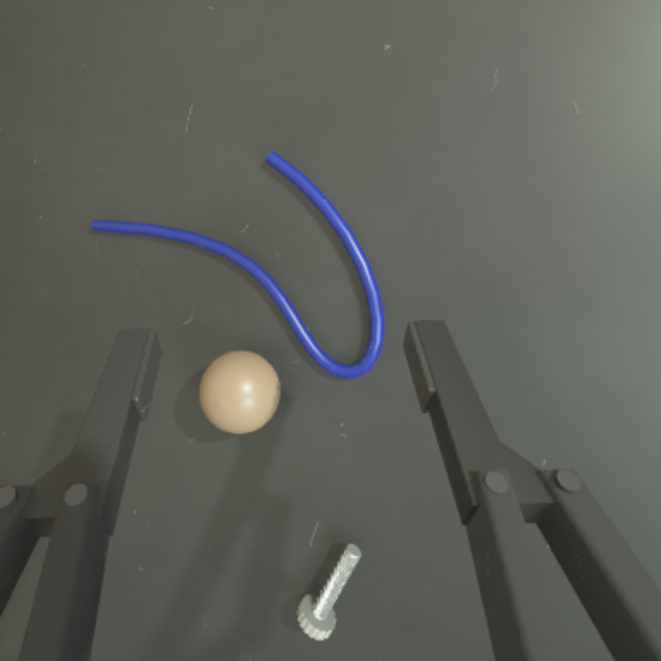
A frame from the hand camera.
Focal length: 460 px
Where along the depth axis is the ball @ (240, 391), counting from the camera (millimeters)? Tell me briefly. About 210 mm from the camera.
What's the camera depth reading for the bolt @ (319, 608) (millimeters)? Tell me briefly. Estimated at 247 mm.
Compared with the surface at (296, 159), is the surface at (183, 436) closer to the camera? no
